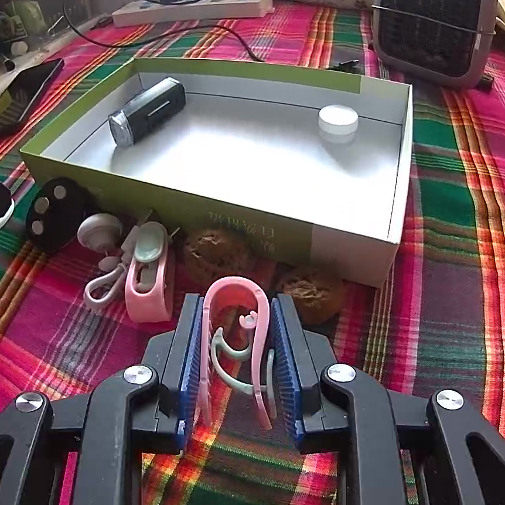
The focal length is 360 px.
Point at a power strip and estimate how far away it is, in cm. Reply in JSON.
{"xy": [244, 2], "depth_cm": 44.3}
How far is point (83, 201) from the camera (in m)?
0.20
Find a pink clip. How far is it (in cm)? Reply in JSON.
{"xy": [235, 290], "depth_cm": 11.8}
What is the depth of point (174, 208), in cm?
18.0
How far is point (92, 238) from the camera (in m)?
0.18
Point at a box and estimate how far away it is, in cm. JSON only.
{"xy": [244, 161], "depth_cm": 23.3}
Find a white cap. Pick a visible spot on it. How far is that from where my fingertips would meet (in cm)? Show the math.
Where the fingertips would meet: pixel (237, 313), depth: about 12.9 cm
White cap: pixel (339, 121), depth: about 22.3 cm
Ahead = object depth - fingertip depth = 22.3 - 12.9 = 9.4 cm
Right of the fingertips: about 6.7 cm
Down from the fingertips: about -9.7 cm
Straight-line distance = sqrt(ahead^2 + right^2 + down^2) = sqrt(9.4^2 + 6.7^2 + (-9.7)^2) = 15.1 cm
